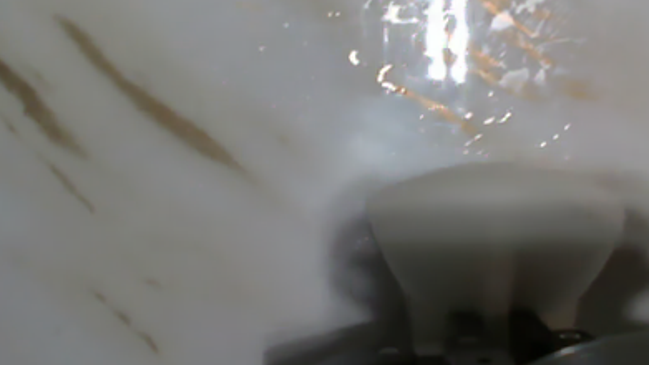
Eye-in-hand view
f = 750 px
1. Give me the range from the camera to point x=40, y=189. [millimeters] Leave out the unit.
237
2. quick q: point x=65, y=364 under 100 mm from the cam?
No
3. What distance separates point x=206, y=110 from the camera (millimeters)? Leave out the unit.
230
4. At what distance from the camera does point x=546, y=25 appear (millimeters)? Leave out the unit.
218
